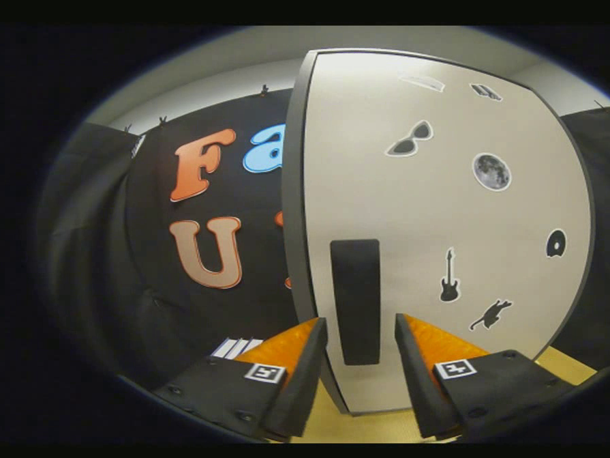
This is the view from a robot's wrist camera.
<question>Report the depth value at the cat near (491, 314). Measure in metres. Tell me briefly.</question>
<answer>From where the picture was taken, the cat near (491, 314) is about 0.153 metres away.</answer>
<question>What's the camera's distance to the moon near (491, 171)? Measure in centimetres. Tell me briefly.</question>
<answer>The range from the camera to the moon near (491, 171) is 14.0 centimetres.</answer>
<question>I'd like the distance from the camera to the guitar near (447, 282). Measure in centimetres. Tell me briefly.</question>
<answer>The guitar near (447, 282) appears at a camera distance of 15.9 centimetres.</answer>
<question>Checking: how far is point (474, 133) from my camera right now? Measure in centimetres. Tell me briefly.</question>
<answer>Point (474, 133) has a depth from the camera of 14.0 centimetres.</answer>
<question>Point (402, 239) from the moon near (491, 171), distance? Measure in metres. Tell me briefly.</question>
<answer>The segment joining point (402, 239) and the moon near (491, 171) has a length of 0.112 metres.</answer>
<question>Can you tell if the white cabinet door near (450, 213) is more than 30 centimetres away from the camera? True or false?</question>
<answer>False</answer>
